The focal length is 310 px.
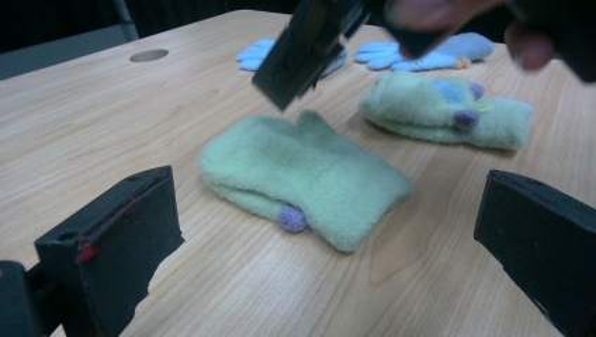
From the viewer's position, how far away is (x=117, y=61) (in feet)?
1.30

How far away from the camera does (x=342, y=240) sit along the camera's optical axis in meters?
0.14

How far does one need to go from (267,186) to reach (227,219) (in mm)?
31

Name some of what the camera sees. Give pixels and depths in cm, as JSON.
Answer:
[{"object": "soft green fleece mitten", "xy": [305, 174], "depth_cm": 16.7}]

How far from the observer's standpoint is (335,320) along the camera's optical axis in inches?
4.97

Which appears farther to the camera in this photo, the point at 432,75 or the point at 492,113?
the point at 432,75

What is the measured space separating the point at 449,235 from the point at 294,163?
89mm

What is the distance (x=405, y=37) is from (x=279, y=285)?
0.12 metres

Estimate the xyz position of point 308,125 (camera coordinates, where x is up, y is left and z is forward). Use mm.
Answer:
(28, -7, 199)

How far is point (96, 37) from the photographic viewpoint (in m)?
1.39

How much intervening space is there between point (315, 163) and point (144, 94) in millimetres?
228

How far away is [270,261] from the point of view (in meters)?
0.15

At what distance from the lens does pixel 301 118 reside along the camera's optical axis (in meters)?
0.20

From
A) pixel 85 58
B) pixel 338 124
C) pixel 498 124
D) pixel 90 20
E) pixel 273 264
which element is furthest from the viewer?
pixel 90 20

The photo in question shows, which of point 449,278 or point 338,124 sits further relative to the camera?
point 338,124

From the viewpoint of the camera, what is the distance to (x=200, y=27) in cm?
50.3

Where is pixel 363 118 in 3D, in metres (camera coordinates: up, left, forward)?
(0.041, -0.053, 0.249)

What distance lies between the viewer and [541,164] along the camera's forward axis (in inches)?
7.69
